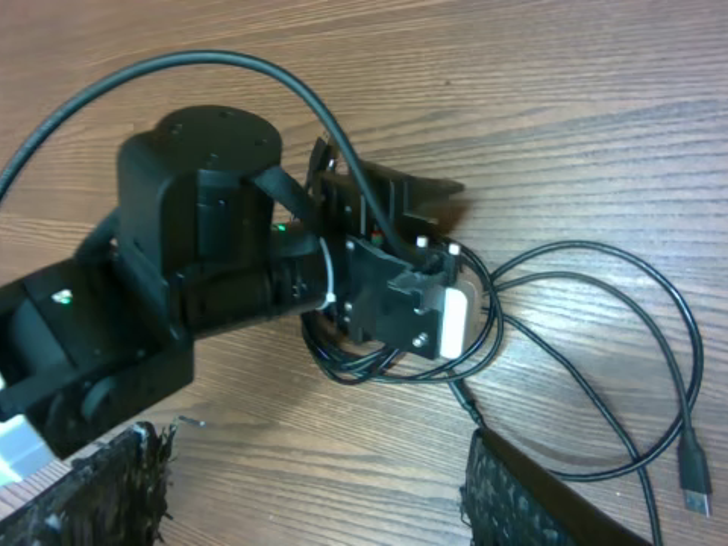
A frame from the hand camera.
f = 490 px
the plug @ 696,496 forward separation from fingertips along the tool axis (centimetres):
14.2
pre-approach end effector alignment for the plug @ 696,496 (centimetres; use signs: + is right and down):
(+22.5, +17.6)
